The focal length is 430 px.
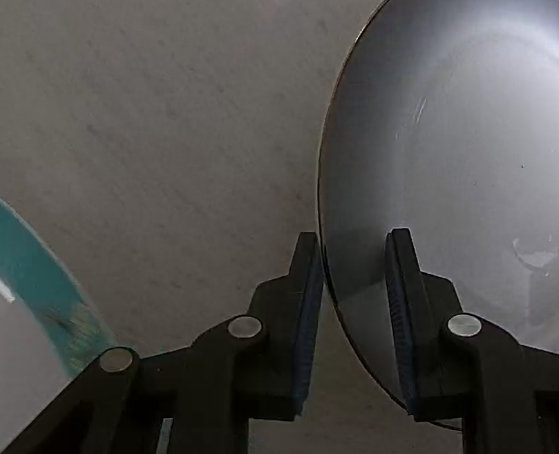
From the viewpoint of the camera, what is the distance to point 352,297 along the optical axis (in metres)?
0.130

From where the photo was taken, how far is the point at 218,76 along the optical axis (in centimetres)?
18.1

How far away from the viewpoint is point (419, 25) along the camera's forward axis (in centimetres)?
12.9

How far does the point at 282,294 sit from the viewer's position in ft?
0.315

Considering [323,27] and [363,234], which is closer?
[363,234]

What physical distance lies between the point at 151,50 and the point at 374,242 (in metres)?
0.125

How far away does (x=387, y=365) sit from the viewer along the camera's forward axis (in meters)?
0.135

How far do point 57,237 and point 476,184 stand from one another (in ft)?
0.580

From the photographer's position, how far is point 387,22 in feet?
0.406

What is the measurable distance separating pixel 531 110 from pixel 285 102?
0.113 metres

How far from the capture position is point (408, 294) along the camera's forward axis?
9.1 centimetres

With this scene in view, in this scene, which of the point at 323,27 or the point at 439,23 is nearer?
the point at 439,23

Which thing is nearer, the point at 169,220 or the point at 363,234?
the point at 363,234

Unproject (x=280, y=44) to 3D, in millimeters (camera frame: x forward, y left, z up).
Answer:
(186, 1, 84)

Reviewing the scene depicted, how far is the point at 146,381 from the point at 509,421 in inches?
2.46

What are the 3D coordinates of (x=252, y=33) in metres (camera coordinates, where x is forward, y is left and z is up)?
(0.182, 0.015, 0.088)

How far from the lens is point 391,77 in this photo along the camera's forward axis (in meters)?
0.129
